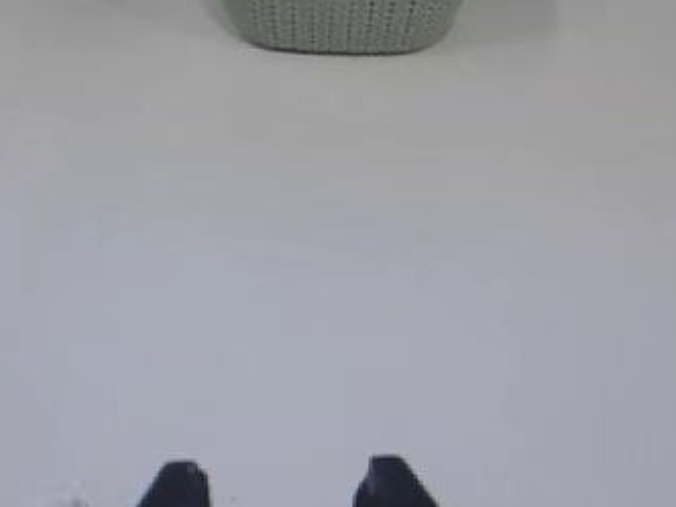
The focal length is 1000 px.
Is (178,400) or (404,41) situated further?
(404,41)

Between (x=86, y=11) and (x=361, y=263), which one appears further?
(x=86, y=11)

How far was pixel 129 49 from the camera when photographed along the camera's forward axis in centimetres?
55.8

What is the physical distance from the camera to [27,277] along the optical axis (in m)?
0.443

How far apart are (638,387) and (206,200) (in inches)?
8.38

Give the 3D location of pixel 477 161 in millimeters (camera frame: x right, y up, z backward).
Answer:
(70, 46, -508)

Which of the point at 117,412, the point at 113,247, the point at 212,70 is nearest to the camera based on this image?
the point at 117,412

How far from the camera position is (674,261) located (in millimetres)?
468

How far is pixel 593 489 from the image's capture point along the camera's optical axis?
38.6cm

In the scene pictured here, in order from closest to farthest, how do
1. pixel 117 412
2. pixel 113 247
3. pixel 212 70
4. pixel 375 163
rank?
pixel 117 412 < pixel 113 247 < pixel 375 163 < pixel 212 70

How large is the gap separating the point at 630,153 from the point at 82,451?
0.307 metres

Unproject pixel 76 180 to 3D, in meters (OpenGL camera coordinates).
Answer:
(-0.129, 0.036, -0.487)

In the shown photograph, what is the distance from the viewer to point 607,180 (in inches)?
19.77

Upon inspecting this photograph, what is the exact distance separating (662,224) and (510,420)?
0.139 metres

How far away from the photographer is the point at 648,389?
41.9 centimetres

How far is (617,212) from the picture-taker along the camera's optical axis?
19.18 inches

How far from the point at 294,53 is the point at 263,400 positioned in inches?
9.09

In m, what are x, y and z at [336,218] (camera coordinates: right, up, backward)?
(-0.001, 0.016, -0.476)

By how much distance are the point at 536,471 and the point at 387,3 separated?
25.8 cm

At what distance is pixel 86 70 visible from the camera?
54.4 centimetres

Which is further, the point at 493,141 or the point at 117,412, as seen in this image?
the point at 493,141

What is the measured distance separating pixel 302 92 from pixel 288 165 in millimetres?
58

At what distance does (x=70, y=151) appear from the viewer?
50.0 centimetres
